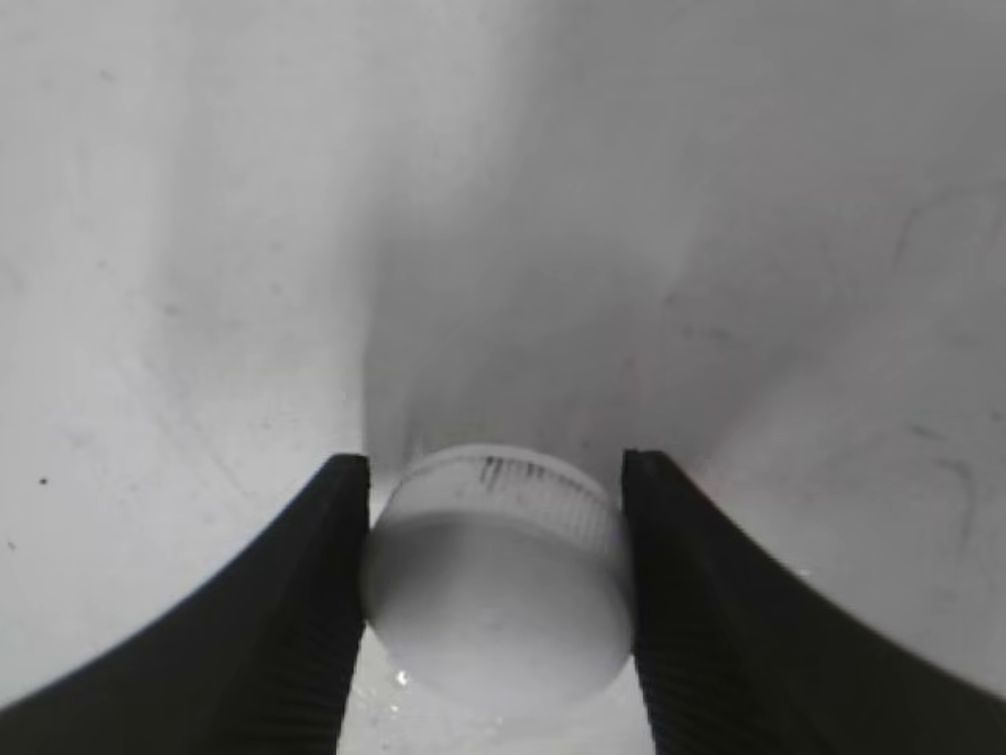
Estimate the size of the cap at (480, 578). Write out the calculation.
Actual span ≈ 3.6 cm
Edges: (363, 578), (631, 578)
Span in the image = 631 - 363 = 268 px
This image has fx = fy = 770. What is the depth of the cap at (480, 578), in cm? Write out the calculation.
Distance = focal length × actual span / span in the image = 770 × 3.6 / 268 = 10.3 cm
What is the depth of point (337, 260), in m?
0.115
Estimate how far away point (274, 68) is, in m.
0.104
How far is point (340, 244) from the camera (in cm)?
11.4
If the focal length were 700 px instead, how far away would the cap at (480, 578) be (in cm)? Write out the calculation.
Distance = focal length × actual span / span in the image = 700 × 3.6 / 268 = 9.4 cm
